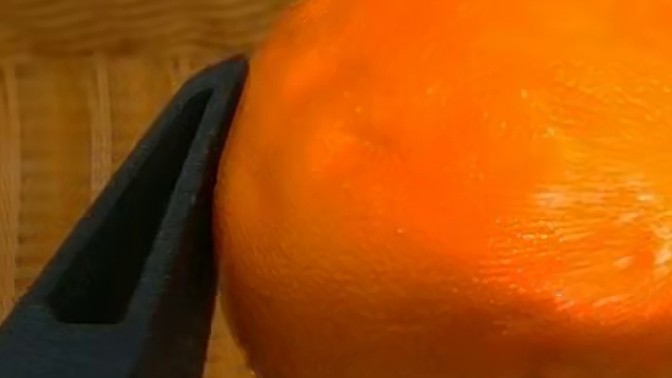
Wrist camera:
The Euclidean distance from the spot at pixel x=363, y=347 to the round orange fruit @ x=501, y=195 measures 2.0 centimeters.
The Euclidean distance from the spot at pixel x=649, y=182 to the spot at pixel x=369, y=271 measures 2.8 centimeters.
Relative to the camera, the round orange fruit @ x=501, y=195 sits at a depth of 7.2 centimeters.
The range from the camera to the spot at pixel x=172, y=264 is 8.3 centimeters.
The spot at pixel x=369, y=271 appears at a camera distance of 7.5 centimeters.
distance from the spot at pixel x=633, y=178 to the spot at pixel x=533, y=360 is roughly 1.9 centimeters
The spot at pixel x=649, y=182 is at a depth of 7.3 centimeters.
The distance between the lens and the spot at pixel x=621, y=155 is 7.3 centimeters.
